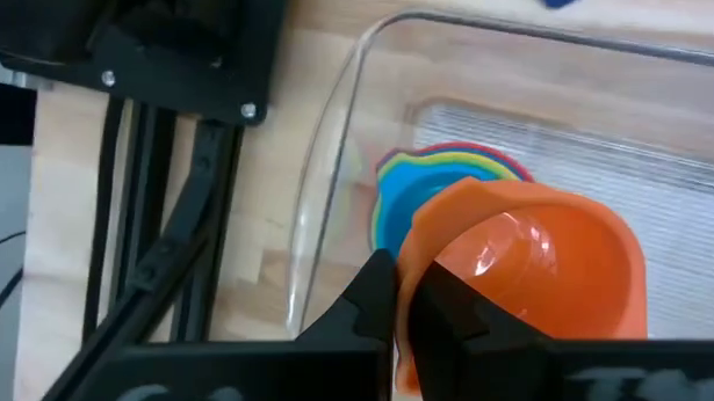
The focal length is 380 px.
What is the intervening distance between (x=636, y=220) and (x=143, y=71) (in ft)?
1.035

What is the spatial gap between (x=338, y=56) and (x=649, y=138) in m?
0.192

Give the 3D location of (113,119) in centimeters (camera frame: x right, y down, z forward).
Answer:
(-17.5, -5.8, 27.1)

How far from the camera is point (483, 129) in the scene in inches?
9.05

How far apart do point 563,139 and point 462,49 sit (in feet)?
0.267

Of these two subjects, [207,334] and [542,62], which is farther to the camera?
[207,334]

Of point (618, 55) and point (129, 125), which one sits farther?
point (129, 125)

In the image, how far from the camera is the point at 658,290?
21.4 cm

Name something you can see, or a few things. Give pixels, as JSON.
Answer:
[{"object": "orange round plastic measuring cup", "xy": [535, 261]}]

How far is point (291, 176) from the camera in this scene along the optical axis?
0.863 feet

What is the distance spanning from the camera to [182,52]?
0.222 metres

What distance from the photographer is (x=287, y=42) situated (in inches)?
10.03

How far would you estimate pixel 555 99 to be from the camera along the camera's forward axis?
0.218 meters

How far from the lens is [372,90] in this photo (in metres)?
0.244

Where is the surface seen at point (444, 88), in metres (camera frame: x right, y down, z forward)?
(0.054, -0.070, 0.233)

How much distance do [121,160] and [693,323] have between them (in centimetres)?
38.7

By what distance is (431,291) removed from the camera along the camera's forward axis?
7.7cm
